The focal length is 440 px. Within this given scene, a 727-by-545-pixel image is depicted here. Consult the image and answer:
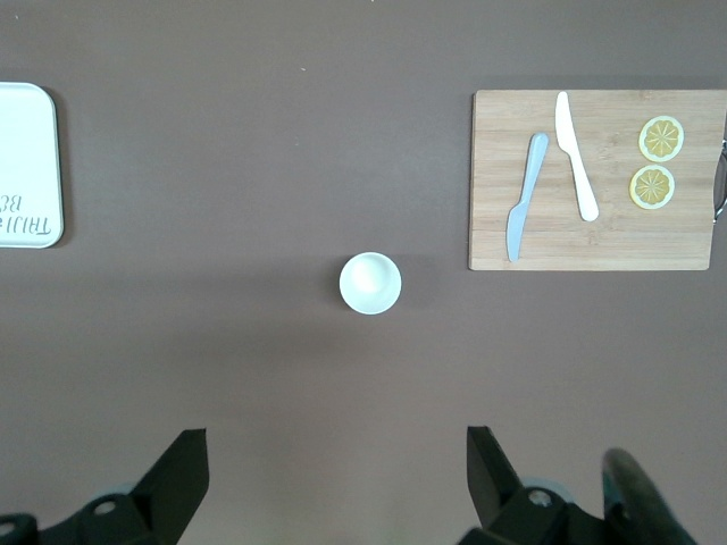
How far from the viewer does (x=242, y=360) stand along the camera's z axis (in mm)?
643

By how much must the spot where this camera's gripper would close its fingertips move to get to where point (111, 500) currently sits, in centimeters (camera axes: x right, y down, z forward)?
(-5.1, -0.5, -5.8)

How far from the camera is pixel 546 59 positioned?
579 mm

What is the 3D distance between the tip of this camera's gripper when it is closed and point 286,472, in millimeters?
569

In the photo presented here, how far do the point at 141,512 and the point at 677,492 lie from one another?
0.812 metres

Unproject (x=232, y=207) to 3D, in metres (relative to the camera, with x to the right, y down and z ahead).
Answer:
(-0.187, -0.094, 0.613)

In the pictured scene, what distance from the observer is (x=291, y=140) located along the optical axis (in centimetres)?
59.9

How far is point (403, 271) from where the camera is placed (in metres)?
0.623

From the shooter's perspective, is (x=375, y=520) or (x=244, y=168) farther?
(x=375, y=520)

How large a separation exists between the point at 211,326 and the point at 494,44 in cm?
55.1

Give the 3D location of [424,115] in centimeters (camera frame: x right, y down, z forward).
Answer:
(7.8, -21.5, 59.2)

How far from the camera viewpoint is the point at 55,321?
639mm

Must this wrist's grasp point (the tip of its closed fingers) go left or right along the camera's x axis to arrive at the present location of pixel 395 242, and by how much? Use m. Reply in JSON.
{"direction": "right", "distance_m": 0.052}

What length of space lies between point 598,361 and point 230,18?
0.700 metres

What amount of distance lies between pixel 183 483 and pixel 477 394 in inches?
22.50

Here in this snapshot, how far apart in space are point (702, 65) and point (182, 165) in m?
0.711

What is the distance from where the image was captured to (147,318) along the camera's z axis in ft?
2.088

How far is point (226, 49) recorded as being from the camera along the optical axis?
1.916ft

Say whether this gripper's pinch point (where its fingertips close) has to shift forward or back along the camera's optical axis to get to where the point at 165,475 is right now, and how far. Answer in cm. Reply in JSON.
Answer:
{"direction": "back", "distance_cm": 4.5}

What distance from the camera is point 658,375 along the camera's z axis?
25.07 inches

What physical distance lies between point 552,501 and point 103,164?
0.681 metres

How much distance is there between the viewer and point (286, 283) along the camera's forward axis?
62.7 centimetres

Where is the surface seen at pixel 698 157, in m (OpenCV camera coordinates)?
(0.445, -0.157, 0.583)

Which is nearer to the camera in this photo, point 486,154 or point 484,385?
point 486,154

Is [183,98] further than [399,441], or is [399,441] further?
[399,441]
